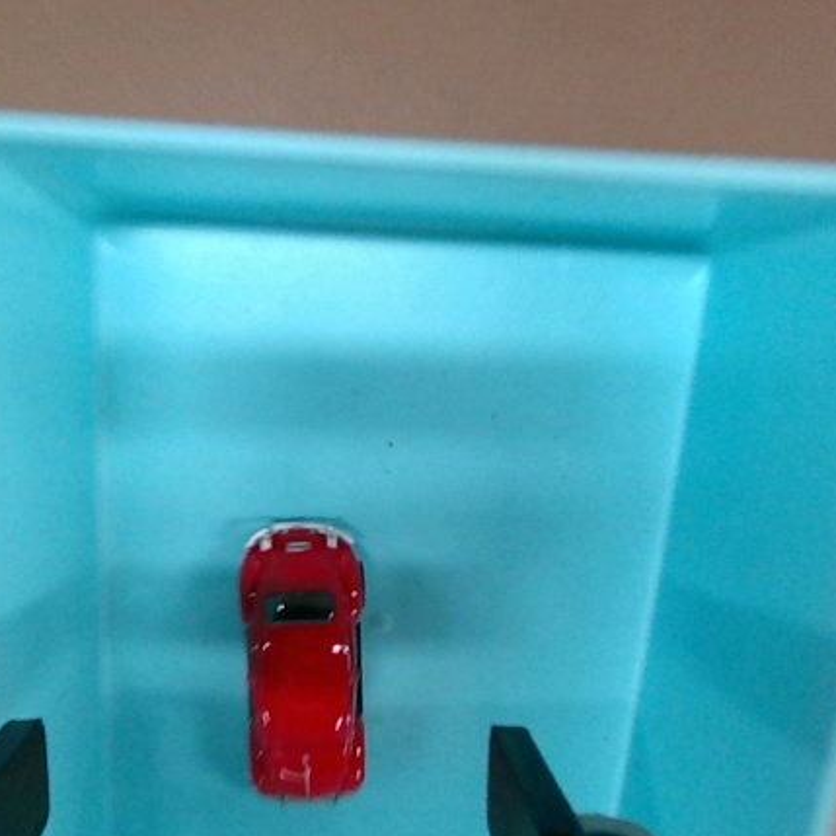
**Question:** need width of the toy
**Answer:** 3.9 cm

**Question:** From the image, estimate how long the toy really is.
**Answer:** 9.8 cm

